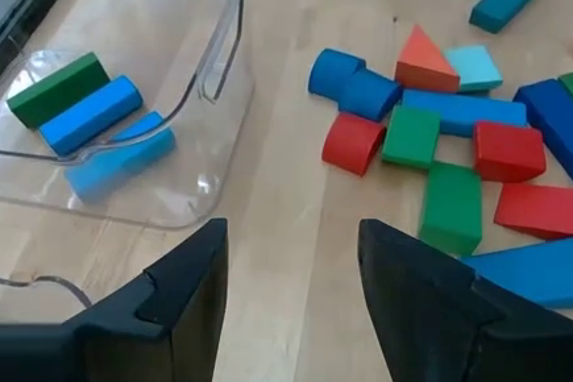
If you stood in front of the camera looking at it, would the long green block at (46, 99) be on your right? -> Yes
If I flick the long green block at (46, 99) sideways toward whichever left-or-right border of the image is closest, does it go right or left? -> Left
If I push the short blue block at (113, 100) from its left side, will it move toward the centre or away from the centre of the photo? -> Toward the centre
